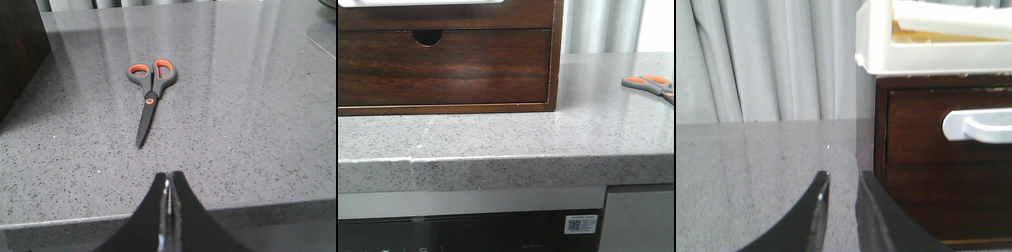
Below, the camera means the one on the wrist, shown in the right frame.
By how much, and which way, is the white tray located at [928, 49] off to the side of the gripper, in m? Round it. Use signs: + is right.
0.08
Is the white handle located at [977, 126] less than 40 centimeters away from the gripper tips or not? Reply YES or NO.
YES
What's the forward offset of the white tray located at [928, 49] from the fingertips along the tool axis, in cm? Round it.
16
